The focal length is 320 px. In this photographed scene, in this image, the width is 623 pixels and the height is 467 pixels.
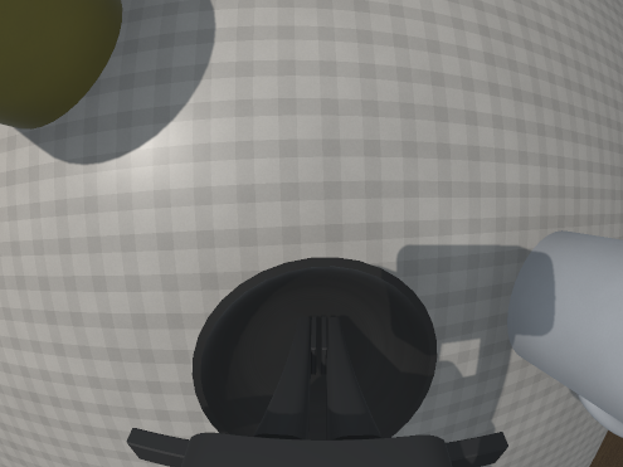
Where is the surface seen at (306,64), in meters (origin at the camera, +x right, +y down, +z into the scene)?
(-0.002, -0.068, 0.117)

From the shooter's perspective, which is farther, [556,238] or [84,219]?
[556,238]

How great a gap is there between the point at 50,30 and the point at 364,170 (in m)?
0.129

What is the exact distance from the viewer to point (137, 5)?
10.3 cm

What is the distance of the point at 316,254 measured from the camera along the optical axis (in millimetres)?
127

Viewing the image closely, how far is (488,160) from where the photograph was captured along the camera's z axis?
0.133m

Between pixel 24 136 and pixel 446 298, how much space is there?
21.3 centimetres

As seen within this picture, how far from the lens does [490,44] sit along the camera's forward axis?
12.7 centimetres

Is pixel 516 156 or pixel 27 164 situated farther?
pixel 516 156

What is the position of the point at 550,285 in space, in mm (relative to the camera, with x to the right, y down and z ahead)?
(112, 24, 119)

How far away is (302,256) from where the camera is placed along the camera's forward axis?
0.126 metres

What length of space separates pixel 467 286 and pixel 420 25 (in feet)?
0.411

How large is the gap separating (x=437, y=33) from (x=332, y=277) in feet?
0.401

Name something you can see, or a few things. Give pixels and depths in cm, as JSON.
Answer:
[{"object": "mug", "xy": [582, 321], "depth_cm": 9.6}, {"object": "bowl", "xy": [267, 330], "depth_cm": 12.4}]

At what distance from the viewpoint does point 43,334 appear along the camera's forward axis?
0.113 metres

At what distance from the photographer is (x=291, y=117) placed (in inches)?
4.70

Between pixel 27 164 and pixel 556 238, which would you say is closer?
pixel 27 164

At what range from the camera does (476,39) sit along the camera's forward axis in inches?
4.95
